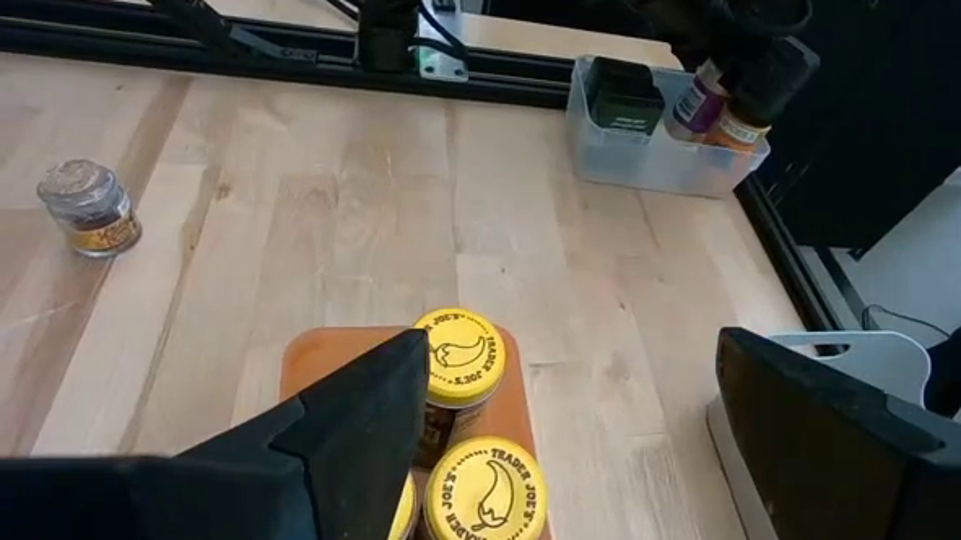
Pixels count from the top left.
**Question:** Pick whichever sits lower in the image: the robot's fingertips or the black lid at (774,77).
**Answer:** the robot's fingertips

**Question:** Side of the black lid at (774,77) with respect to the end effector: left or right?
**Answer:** right

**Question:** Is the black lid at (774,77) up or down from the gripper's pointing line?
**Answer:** up

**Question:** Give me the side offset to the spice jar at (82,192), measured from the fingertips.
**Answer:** left: 28.4 centimeters

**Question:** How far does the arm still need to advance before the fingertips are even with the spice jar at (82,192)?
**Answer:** 21.9 centimeters

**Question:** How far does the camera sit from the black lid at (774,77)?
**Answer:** 41.5 centimeters

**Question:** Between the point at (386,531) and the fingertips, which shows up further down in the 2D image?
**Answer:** the point at (386,531)

